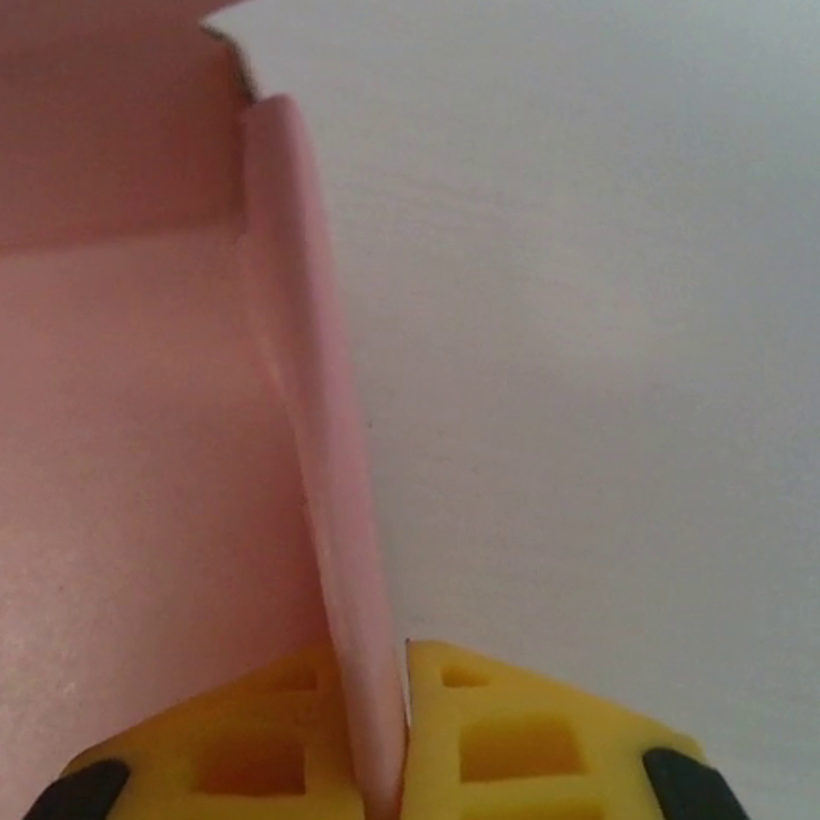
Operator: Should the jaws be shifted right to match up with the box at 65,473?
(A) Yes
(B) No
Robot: B
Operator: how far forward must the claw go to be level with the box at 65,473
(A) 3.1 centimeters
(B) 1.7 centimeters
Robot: B
